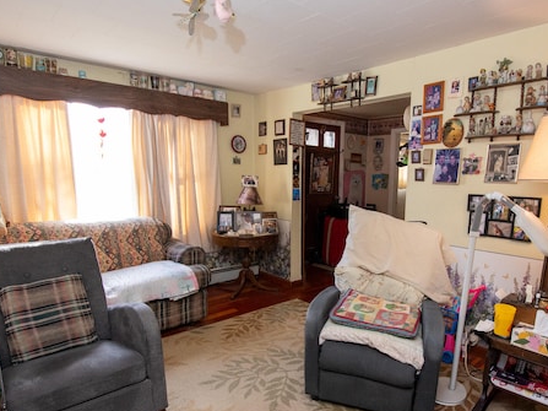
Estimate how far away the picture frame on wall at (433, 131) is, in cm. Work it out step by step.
Opposite edges: (431, 115), (431, 144)
Actual size ≈ 23.8 cm
Size in the image = 144 − 115 = 29 px
Focal length ≈ 350 px
Distance = focal length × actual size / size in the image = 350 × 23.8 / 29 = 287.2 cm
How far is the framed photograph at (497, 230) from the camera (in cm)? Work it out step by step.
Opposite edges: (485, 227), (512, 231)
Actual size ≈ 20.3 cm
Size in the image = √((512 − 485)² + (231 − 227)²) = 27 px
Distance = focal length × actual size / size in the image = 350 × 20.3 / 27 = 263.1 cm
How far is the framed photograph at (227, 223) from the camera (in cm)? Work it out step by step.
Opposite edges: (225, 210), (225, 233)
Actual size ≈ 27.6 cm
Size in the image = 233 − 210 = 23 px
Distance = focal length × actual size / size in the image = 350 × 27.6 / 23 = 420.0 cm
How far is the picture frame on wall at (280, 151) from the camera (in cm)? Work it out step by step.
Opposite edges: (280, 138), (280, 165)
Actual size ≈ 32.7 cm
Size in the image = 165 − 138 = 27 px
Distance = focal length × actual size / size in the image = 350 × 32.7 / 27 = 423.9 cm
